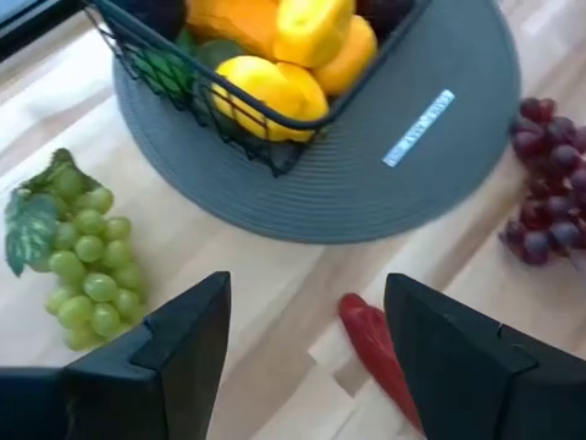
Does reaching the green grapes at column 87, row 256 mean moving the hand left or right?
=> The answer is left.
Along the gripper's pointing direction, how far is the fingertip plane from the green grapes at column 87, row 256?
=> The green grapes at column 87, row 256 is 5.1 inches ahead.
